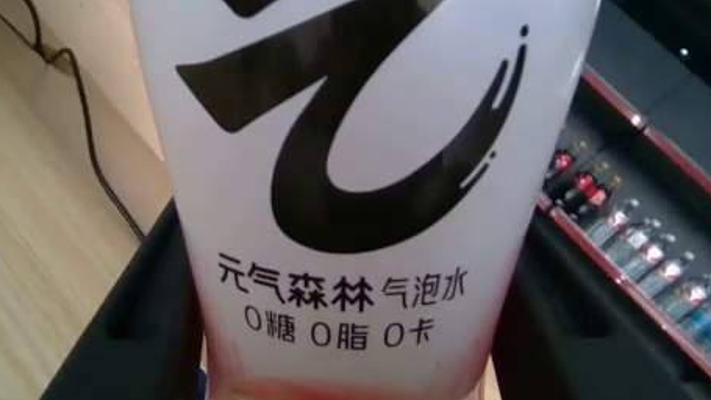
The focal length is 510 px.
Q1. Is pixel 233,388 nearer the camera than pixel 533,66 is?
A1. no

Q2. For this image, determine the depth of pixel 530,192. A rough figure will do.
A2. 0.08 m

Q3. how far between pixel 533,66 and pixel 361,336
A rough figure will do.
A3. 0.04 m

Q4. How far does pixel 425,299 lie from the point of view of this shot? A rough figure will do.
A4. 0.08 m

